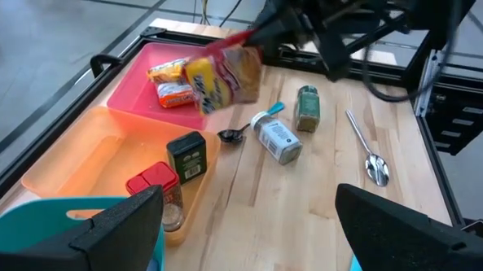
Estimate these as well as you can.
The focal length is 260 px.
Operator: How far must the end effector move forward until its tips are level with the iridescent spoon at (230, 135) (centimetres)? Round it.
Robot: About 41 cm
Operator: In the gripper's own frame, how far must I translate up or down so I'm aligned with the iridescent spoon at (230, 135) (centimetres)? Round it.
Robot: 10 cm down
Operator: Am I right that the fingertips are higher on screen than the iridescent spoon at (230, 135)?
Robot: No
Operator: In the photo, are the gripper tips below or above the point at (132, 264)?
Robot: Above
